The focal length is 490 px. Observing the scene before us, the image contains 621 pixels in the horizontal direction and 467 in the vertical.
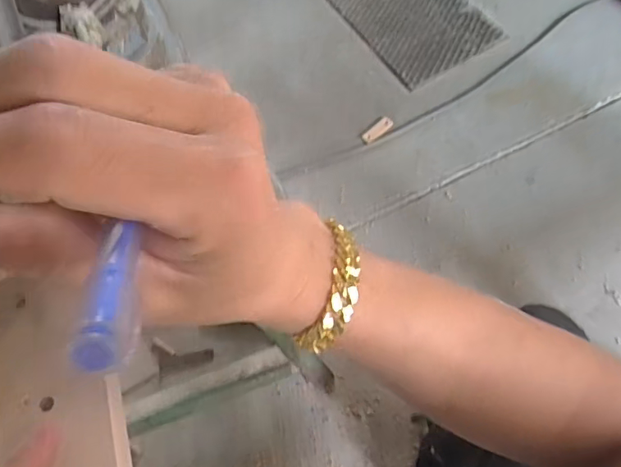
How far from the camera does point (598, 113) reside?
1.088 metres

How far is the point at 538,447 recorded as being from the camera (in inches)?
9.42

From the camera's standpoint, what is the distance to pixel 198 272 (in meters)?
0.130

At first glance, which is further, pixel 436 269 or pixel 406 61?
pixel 406 61

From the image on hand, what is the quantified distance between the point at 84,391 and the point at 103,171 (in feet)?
0.909

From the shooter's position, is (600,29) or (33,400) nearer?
(33,400)

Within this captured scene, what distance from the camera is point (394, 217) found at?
102.6cm

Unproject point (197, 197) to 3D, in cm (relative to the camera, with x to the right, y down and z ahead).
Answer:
(-2.6, -0.8, 10.9)

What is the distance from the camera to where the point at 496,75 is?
1185 millimetres

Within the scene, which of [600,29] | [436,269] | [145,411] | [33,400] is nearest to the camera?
[33,400]

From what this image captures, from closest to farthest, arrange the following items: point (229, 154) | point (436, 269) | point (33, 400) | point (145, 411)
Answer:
point (229, 154), point (33, 400), point (145, 411), point (436, 269)

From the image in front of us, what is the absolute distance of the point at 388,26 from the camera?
1292mm

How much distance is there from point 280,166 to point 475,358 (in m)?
0.965

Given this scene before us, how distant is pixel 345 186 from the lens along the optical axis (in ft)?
3.505

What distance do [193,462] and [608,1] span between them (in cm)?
147.7

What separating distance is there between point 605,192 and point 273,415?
2.589 ft

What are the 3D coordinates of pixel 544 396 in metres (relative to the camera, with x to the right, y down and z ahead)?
(0.105, 0.072, 0.220)

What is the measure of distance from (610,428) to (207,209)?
0.213 meters

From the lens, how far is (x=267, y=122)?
3.904 ft

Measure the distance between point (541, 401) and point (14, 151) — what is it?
0.735 ft

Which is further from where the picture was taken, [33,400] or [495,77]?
[495,77]

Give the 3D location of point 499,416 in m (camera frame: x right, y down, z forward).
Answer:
(0.087, 0.084, 0.227)

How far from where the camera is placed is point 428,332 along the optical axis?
20.2cm
